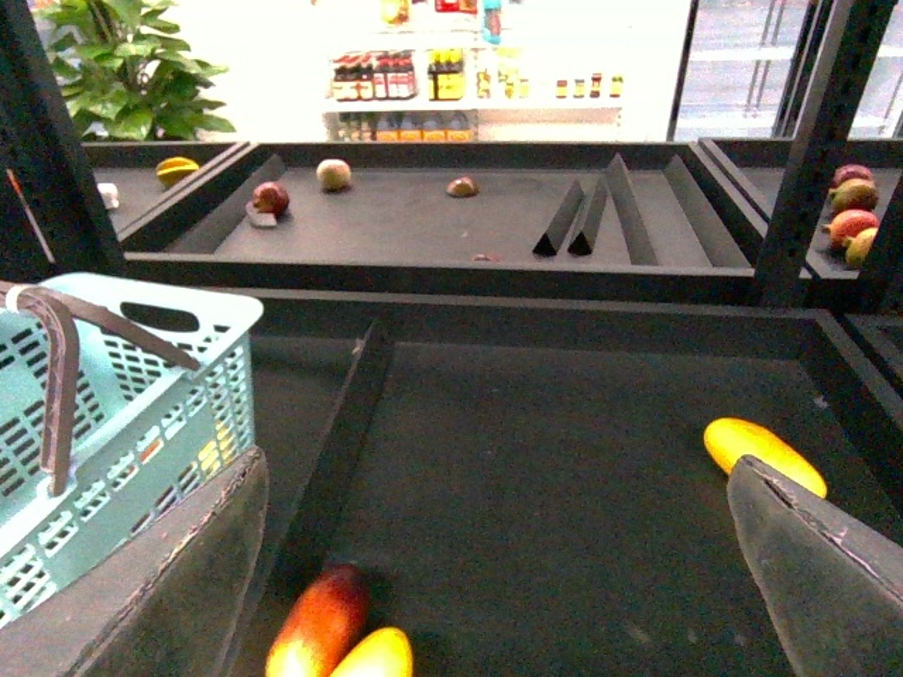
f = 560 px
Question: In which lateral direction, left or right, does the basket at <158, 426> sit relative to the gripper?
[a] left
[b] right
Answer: a

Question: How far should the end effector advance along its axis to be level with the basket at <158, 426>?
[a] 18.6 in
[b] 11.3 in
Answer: b

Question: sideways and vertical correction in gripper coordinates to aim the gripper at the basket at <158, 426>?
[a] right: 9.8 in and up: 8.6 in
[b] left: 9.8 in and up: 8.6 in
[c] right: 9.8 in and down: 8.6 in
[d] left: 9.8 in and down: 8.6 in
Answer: d

